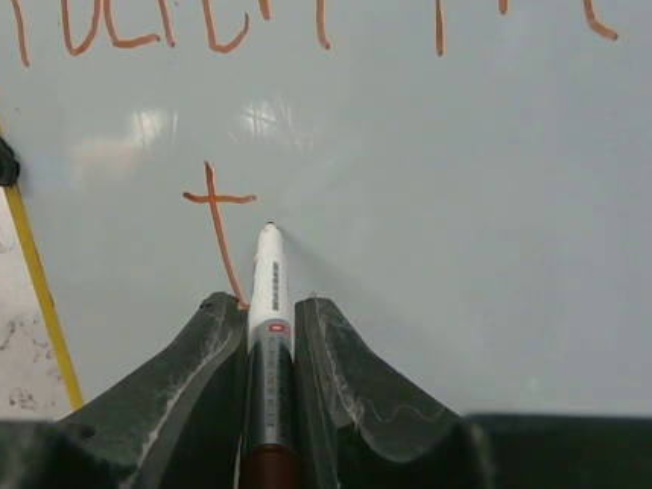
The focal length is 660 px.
What distance is the whiteboard seen at (617, 214) from the camera at? Tell me briefly.

Depth: 0.215 m.

How far does the camera sit from the surface at (429, 357)? Tell me briefly.

About 0.250 m.

What's the depth to the surface at (363, 179)? Tell me briefly.

I'd estimate 0.225 m.

